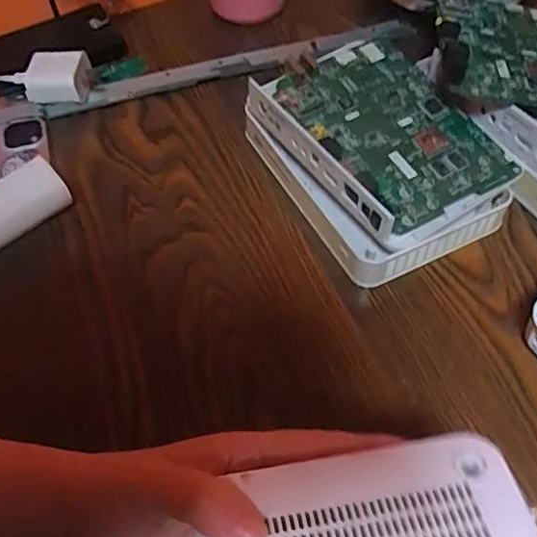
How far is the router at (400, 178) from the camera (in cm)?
40.3
